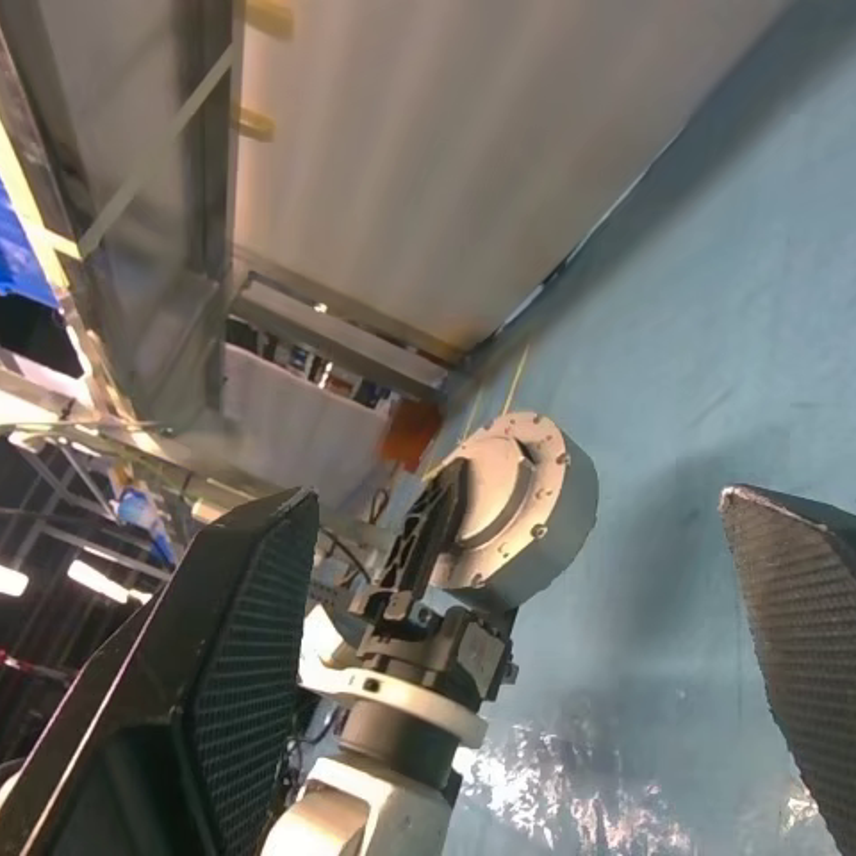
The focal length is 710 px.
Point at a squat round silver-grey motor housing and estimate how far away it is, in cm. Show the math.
Position in the image: (532, 482)
Edges: (509, 609), (524, 413)
Size in pixels = √((524 − 509)² + (609 − 413)²) = 197 px
Actual size ≈ 8.6 cm
Distance = focal length × actual size / size in pixels = 710 × 8.6 / 197 = 31.0 cm
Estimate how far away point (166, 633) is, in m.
0.07
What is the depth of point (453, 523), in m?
0.29
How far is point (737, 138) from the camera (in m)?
0.51
